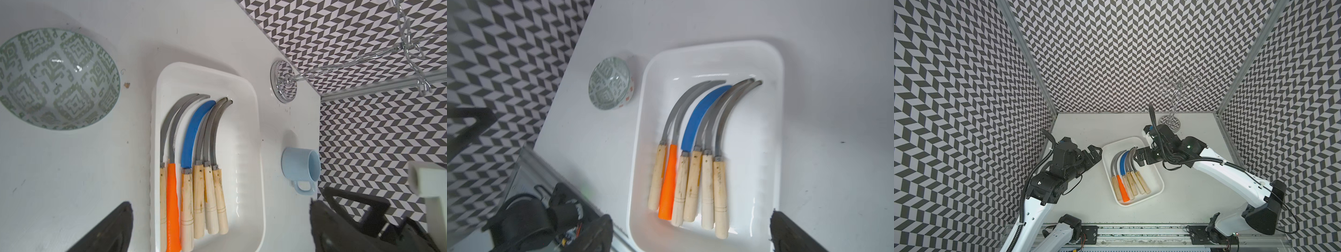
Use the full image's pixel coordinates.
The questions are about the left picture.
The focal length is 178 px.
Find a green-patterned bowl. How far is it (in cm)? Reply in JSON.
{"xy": [55, 79], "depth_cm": 25.2}
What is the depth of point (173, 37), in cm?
40.0
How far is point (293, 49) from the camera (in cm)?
67.4
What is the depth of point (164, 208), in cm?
32.3
